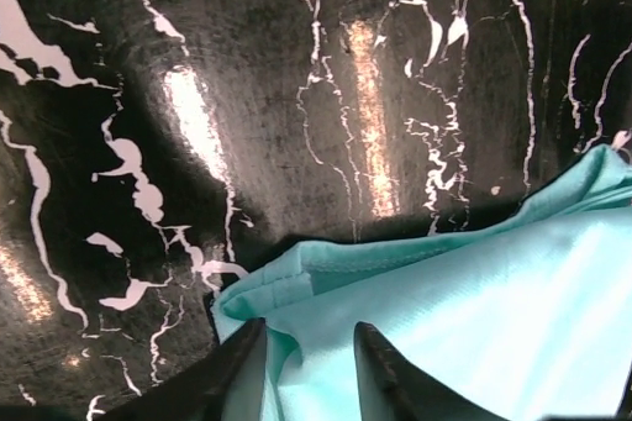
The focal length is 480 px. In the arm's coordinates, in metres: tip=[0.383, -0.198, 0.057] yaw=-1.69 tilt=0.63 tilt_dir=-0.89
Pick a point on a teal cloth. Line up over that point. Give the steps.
Teal cloth: pixel (519, 310)
Going straight down, the gripper lands at: (265, 285)
Offset right in the picture: about 0.111 m
Offset up in the picture: about -0.024 m
Picture right, in the arm's axes = (cos(yaw), sin(yaw)) = (cos(-1.69), sin(-1.69)) = (-0.119, -0.993)
Picture up, in the arm's axes = (-sin(yaw), cos(yaw)) = (0.993, -0.119)
Move = offset right * picture right + offset up * picture up = 0.111 * (-0.119, -0.993) + (-0.024) * (0.993, -0.119) = (-0.037, -0.107) m
New position = tip + move = (0.383, -0.198) + (-0.037, -0.107) = (0.346, -0.305) m
Distance to move = sqrt((-0.037)^2 + (-0.107)^2) = 0.113 m
Lined up before the move (within 0.02 m)? 0.113 >= 0.02, so no
